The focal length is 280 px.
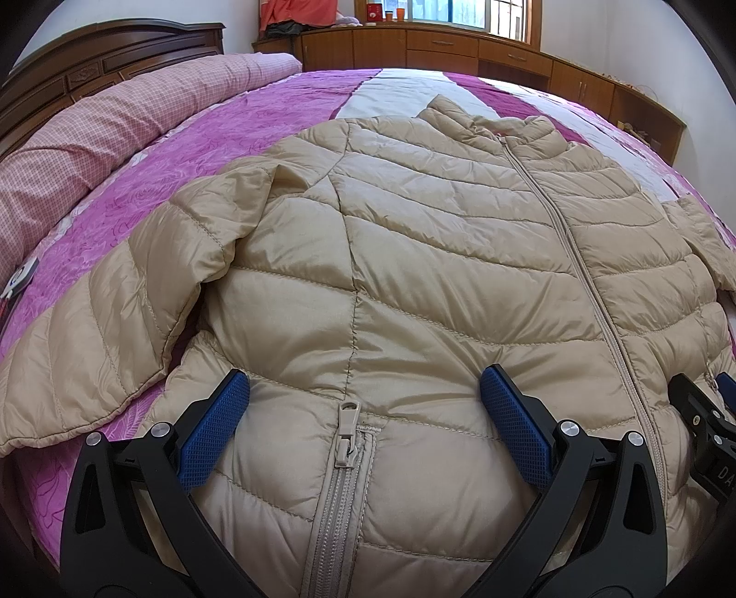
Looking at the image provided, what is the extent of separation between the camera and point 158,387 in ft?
0.33

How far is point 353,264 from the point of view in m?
0.12

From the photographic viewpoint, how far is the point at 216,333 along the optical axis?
4.35 inches

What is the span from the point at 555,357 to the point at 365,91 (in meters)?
0.63

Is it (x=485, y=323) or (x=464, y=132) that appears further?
(x=464, y=132)

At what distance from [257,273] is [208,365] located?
0.05 meters

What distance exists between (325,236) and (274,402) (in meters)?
0.08

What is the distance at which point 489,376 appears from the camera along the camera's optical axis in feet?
0.30

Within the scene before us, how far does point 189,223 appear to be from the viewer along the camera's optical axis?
0.11 m

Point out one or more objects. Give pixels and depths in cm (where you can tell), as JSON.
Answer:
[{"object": "bed", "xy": [193, 152], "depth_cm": 33.0}, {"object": "pink checked quilt", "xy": [92, 137]}, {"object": "pocket zipper", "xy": [345, 436], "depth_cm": 8.1}, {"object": "carved dark headboard", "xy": [92, 60]}]

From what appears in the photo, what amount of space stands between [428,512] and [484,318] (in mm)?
79

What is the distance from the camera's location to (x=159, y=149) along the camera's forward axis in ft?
1.33

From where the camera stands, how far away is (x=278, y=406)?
3.42 inches

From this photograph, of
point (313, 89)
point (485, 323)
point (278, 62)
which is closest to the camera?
point (485, 323)

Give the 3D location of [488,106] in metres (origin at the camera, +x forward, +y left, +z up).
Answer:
(0.426, -0.249, 0.373)

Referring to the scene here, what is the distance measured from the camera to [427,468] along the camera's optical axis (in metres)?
0.07

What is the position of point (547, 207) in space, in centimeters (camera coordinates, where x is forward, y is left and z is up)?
(17.2, -13.9, 6.5)

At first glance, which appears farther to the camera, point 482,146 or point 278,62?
point 278,62
